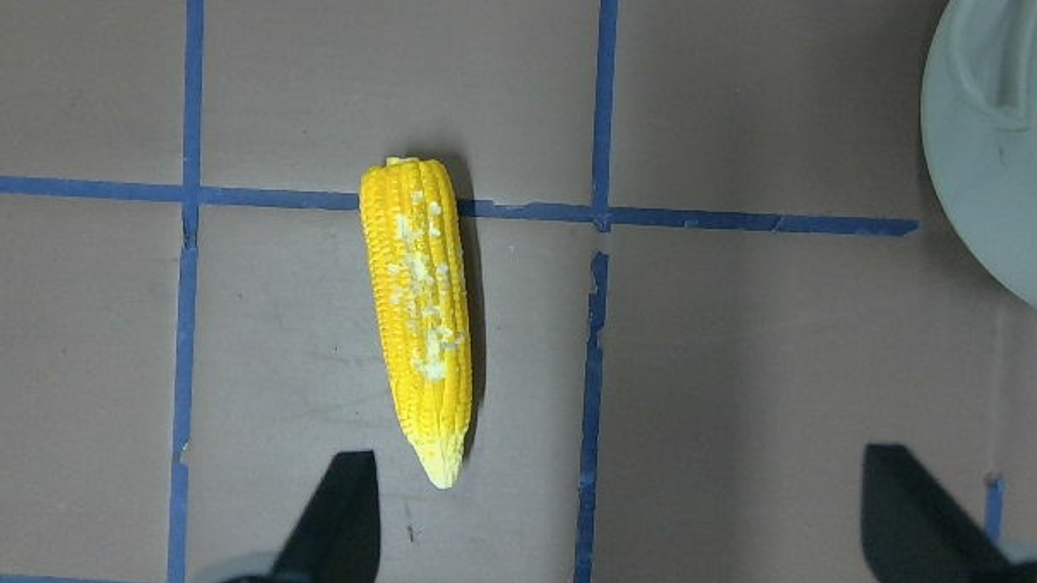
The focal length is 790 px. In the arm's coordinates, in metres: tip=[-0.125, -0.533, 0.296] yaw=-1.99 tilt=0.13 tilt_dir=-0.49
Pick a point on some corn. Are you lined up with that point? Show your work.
Corn: pixel (408, 204)
Going straight down, the gripper lands at: (574, 288)
Gap right in the picture ≈ -0.086 m
Gap up in the picture ≈ 0.051 m
Picture right, in the arm's axes = (cos(yaw), sin(yaw)) = (cos(-1.99), sin(-1.99)) = (-0.407, -0.913)
Picture up, in the arm's axes = (-sin(yaw), cos(yaw)) = (0.913, -0.407)
Move = gap right × picture right + gap up × picture up = -0.086 × (-0.407, -0.913) + 0.051 × (0.913, -0.407) = (0.082, 0.058) m
New position = tip + move = (-0.125, -0.533) + (0.082, 0.058) = (-0.043, -0.475) m
Length of the move = √(0.082² + 0.058²) = 0.100 m
Lined up (within 0.02 m)? 0.100 ≥ 0.02, so no
